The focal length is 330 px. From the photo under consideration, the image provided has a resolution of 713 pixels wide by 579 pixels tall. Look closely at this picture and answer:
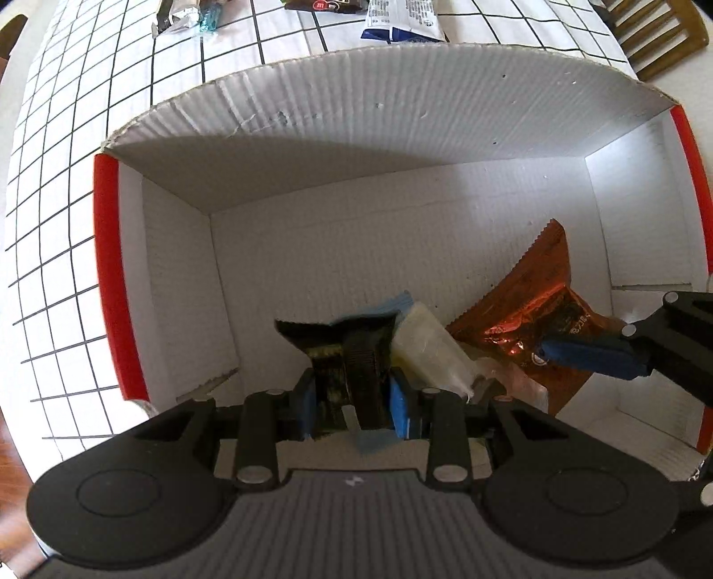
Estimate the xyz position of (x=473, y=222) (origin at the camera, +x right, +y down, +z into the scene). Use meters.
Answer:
(0.075, -0.046, 0.193)

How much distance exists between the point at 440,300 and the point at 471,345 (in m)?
0.034

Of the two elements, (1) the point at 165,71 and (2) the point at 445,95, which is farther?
(1) the point at 165,71

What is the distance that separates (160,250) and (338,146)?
94 mm

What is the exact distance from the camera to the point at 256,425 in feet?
0.262

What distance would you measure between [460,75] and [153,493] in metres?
0.156

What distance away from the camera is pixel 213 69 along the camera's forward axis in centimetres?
19.4

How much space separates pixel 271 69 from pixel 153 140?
0.052 meters

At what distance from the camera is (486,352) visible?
0.561ft

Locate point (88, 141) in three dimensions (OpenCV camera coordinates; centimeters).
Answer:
(-22.6, -13.3, 19.4)

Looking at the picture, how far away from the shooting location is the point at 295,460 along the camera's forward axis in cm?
19.8

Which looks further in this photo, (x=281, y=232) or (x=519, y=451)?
(x=281, y=232)

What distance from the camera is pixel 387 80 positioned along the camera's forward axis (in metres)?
0.102

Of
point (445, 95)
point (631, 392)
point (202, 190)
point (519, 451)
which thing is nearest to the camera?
point (519, 451)

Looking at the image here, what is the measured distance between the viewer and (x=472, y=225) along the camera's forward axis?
19.3cm

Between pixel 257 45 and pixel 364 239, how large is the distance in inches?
7.00

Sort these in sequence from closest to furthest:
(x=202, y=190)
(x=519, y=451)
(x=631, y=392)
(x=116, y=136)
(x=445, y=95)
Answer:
1. (x=519, y=451)
2. (x=116, y=136)
3. (x=445, y=95)
4. (x=202, y=190)
5. (x=631, y=392)

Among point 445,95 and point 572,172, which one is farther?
point 572,172

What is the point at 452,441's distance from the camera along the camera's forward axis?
0.071 meters

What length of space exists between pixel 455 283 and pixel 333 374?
0.326 ft

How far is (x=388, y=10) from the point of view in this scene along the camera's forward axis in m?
0.177

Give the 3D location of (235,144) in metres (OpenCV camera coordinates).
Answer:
(-0.050, -0.064, 0.124)

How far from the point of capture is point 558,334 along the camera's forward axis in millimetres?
140
